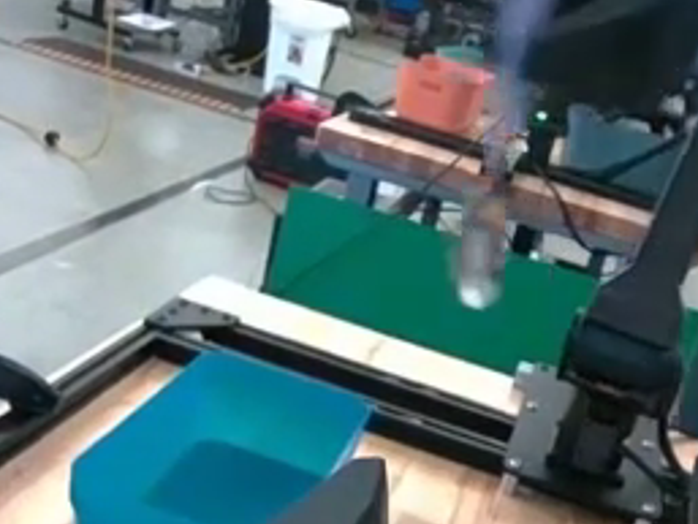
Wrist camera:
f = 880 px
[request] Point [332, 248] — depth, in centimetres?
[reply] Around 175.5 centimetres
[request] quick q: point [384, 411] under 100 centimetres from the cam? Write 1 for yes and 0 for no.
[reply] 1
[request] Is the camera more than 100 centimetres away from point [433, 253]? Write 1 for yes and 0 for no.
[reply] 1
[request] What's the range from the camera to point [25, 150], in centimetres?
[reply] Around 400.6 centimetres
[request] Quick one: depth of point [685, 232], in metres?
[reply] Around 0.630 metres
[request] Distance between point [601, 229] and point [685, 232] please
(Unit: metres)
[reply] Around 1.038 metres
